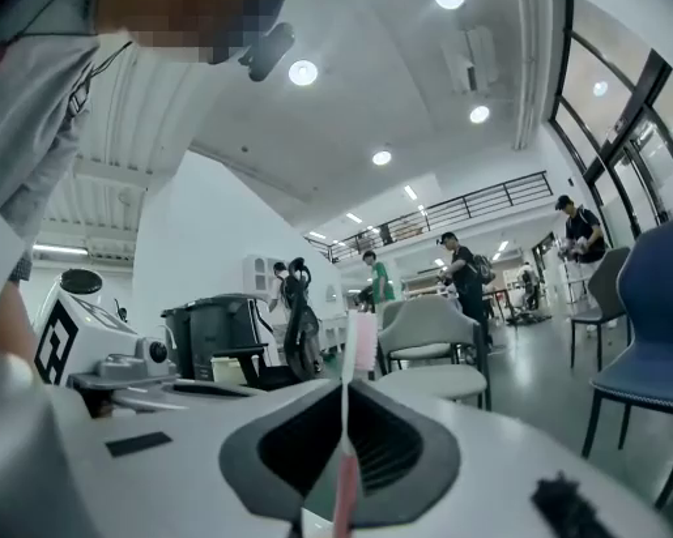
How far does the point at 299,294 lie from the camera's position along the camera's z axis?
3.402ft

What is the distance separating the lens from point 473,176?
499.0cm

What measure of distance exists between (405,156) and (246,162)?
508.5 cm

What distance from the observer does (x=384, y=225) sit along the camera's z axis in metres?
6.607

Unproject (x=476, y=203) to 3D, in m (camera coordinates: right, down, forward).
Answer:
(4.049, -2.003, 4.868)

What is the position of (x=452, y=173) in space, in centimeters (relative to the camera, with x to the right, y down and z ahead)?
(371.6, -319.1, 549.0)

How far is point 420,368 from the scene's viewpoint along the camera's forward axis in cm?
82.8

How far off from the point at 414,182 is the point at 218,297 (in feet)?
24.231

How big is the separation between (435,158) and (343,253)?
4.702 metres

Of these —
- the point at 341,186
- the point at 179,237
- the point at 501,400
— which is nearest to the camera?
the point at 501,400

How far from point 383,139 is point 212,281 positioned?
18.813ft

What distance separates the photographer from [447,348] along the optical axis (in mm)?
1090

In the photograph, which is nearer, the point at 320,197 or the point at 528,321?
the point at 528,321

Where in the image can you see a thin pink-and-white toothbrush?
(354, 346)

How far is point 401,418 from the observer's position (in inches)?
2.75

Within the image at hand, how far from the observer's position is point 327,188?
7.348 meters

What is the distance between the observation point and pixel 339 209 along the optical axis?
8120mm

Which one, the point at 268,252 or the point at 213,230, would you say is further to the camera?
the point at 268,252
